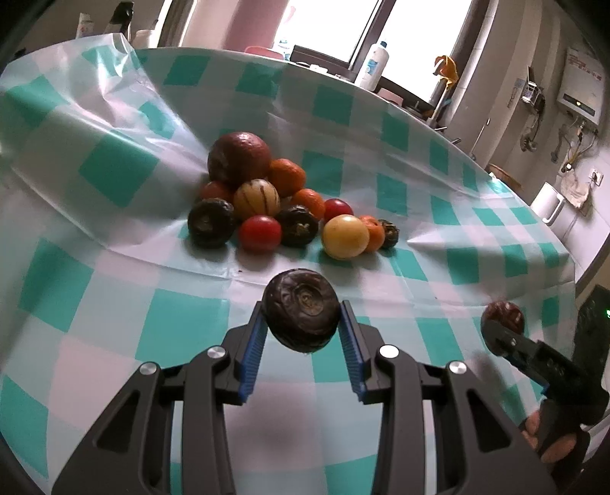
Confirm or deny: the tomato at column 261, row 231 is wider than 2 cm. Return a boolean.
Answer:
true
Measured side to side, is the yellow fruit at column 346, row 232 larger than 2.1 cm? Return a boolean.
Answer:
true
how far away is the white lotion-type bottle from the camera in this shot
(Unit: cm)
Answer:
about 73.1 cm
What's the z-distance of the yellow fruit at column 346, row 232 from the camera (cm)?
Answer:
about 21.0 cm
